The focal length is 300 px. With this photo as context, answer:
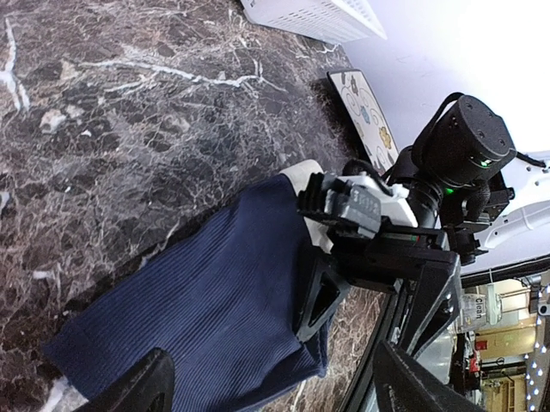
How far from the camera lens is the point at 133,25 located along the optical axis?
0.181 meters

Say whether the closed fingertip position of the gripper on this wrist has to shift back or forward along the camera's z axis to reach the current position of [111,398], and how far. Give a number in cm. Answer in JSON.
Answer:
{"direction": "back", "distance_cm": 3.3}

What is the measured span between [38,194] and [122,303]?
0.230ft

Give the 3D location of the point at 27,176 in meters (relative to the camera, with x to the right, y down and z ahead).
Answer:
(-0.120, -0.015, 0.113)

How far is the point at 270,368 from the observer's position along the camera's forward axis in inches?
7.38

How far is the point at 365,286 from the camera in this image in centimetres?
24.8

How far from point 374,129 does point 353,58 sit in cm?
25.7

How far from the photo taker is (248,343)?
7.25 inches

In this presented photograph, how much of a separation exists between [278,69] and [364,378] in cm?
38.3

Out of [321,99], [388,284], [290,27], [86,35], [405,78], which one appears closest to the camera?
[86,35]

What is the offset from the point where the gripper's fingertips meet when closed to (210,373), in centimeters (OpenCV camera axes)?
(-3.7, 4.8, 6.7)

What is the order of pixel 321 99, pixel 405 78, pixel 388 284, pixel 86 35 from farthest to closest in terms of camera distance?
pixel 405 78 → pixel 321 99 → pixel 388 284 → pixel 86 35

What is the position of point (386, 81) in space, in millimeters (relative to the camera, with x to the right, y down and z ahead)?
(292, -308, 642)

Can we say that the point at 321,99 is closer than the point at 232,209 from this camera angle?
No

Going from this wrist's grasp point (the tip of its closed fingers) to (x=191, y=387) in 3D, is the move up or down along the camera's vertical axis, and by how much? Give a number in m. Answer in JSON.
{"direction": "down", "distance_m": 0.052}

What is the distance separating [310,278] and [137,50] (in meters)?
0.218

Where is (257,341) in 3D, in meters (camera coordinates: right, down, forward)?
(-0.007, 0.092, 0.189)

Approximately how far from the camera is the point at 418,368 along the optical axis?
6.8 cm

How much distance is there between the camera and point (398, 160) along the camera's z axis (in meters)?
0.268

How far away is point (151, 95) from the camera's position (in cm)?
18.3

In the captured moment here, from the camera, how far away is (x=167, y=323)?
147 millimetres

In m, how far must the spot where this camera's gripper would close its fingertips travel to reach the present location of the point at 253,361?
0.103

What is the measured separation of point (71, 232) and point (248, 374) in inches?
5.52

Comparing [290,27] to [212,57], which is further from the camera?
[290,27]

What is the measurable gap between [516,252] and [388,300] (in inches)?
20.94

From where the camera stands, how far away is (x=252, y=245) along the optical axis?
0.207 m

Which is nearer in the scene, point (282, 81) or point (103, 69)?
point (103, 69)
